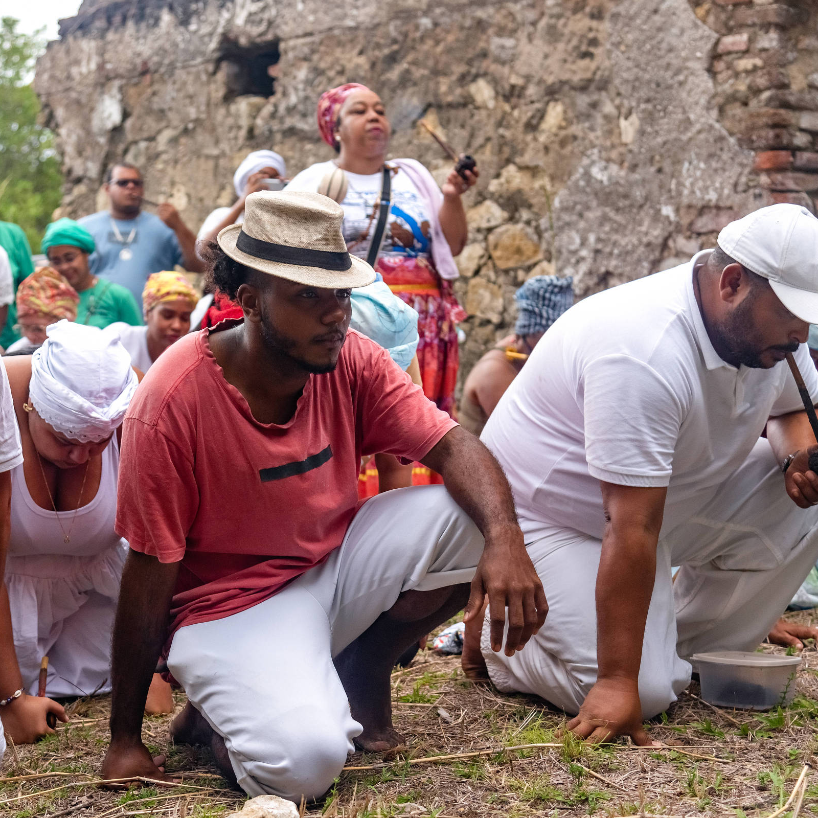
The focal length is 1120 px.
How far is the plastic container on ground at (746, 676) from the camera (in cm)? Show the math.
Edge pixels: (691, 658), (801, 664)
Real size ~ 31.5 cm
Size in the image = sqrt((801 - 691)**2 + (664 - 658)**2) = 110 px
Depth = focal length * real size / size in the image = 1120 * 31.5 / 110 = 320.7 cm
